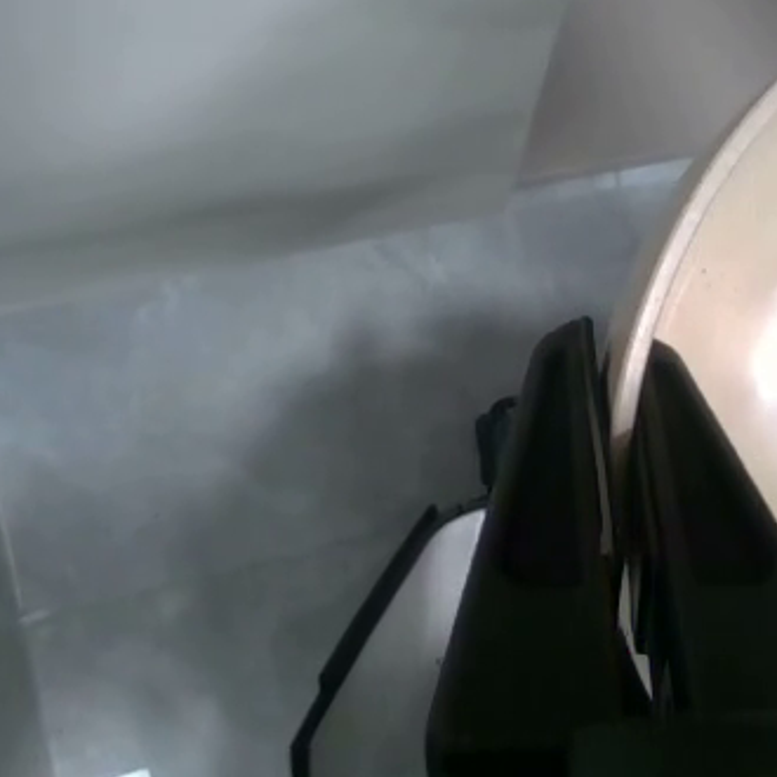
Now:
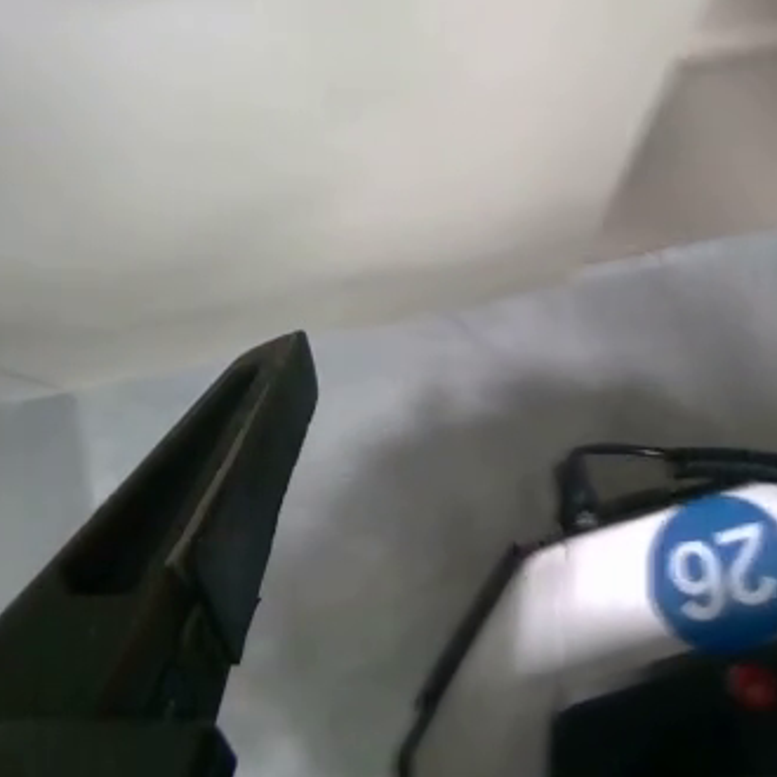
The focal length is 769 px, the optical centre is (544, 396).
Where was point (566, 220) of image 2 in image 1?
[480, 135]
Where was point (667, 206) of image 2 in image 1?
[618, 123]
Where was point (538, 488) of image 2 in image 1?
[474, 437]
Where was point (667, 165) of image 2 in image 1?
[619, 76]
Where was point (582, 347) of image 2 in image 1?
[526, 282]
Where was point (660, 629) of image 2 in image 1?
hidden
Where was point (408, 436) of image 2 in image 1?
[331, 379]
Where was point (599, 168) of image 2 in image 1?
[507, 69]
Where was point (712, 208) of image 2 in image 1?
[669, 127]
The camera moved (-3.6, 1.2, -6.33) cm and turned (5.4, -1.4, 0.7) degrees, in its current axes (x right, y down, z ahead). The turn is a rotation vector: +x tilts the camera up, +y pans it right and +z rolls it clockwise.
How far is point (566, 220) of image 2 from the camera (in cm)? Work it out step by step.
In image 1: (480, 135)
Lens distortion: small
Without the rotation = (480, 135) rotated by (-5.4, 1.4, -0.7) degrees = (498, 215)
Disparity in x = 498 - 566 = -68 px
Pixels from centre = 498 - 544 = -46 px
Depth = (focal length * move right - pixels from centre * move ahead) / disparity = (769 * (-3.6) - (-46) * (-6.33)) / (-68) = (-2768.4 - 291.18) / (-68) = -3059.58 / (-68) = 45.0 cm
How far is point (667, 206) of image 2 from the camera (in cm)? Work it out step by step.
In image 1: (618, 123)
Lens distortion: small
Without the rotation = (618, 123) rotated by (-5.4, 1.4, -0.7) degrees = (632, 201)
Disparity in x = 632 - 667 = -35 px
Pixels from centre = 632 - 544 = 88 px
Depth = (focal length * move right - pixels from centre * move ahead) / disparity = (769 * (-3.6) - 88 * (-6.33)) / (-35) = (-2768.4 - (-557.04)) / (-35) = -2211.36 / (-35) = 63.2 cm
